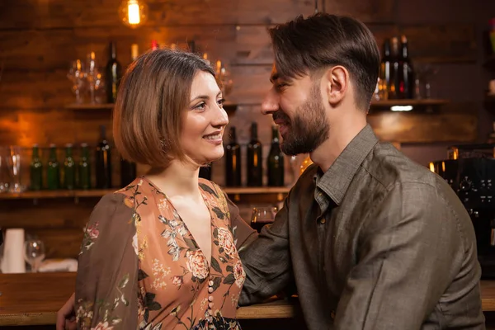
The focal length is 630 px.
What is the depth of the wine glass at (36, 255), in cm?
284.4
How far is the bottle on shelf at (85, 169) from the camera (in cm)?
412.9
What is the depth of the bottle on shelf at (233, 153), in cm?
407.8
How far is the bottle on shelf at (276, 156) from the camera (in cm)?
414.1
